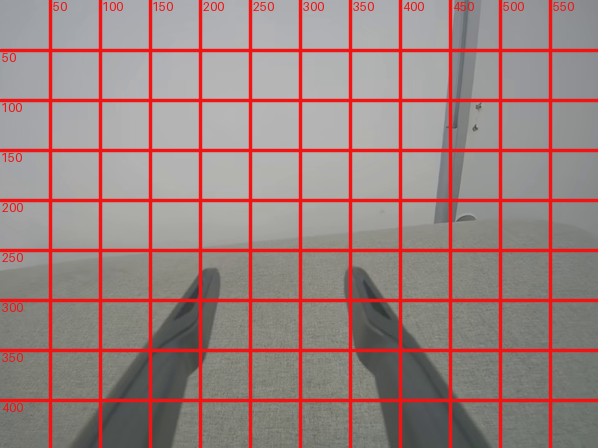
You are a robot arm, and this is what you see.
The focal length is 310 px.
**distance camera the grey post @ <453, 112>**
Around 568 millimeters

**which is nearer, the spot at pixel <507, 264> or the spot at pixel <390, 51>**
The spot at pixel <507, 264>

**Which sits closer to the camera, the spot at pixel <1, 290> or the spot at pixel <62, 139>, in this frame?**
The spot at pixel <1, 290>

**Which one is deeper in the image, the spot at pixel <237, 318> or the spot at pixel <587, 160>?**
The spot at pixel <587, 160>

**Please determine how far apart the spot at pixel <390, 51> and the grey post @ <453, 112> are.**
Around 163 millimeters

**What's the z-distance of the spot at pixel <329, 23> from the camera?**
Around 482 millimeters

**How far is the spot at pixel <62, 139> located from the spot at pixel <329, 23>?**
Around 519 millimeters

